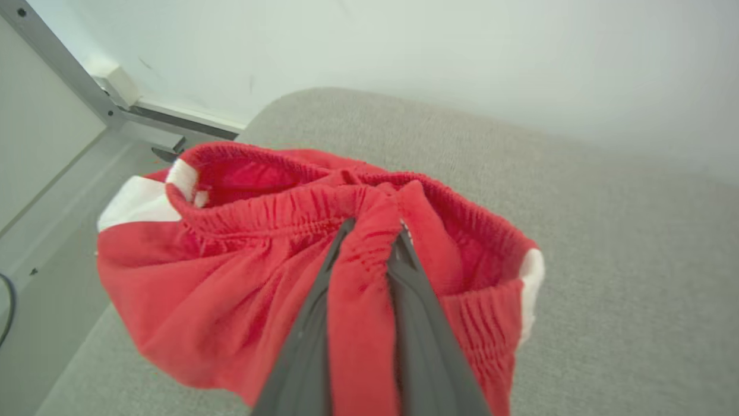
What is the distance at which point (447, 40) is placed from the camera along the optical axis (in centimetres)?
36.7

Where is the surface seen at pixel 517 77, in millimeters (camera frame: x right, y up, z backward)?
(193, 171, -380)

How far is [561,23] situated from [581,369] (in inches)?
13.76

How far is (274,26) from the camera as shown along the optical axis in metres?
0.406

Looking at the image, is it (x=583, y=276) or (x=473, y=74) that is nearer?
(x=583, y=276)

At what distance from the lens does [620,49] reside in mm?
317

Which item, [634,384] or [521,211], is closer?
[634,384]

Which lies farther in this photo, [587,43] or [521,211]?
[587,43]

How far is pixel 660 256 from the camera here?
23.0cm

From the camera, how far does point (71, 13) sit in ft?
1.514

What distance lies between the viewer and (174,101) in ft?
1.857

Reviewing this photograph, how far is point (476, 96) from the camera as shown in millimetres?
412

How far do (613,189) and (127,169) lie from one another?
3.043 feet

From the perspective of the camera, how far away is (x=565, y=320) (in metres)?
0.191

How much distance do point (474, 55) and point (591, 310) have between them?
1.053ft

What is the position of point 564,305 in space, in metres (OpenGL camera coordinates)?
(0.137, -0.069, -0.197)

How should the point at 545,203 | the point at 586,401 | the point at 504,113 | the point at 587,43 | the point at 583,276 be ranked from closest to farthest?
the point at 586,401
the point at 583,276
the point at 545,203
the point at 587,43
the point at 504,113

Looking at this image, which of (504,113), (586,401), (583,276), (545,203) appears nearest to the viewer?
(586,401)

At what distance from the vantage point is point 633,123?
37.3cm

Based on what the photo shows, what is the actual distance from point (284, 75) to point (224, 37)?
0.331 ft

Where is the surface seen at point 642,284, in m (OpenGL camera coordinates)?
(0.209, -0.058, -0.212)

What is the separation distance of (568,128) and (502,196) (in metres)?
0.246

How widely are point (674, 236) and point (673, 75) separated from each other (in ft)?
0.685
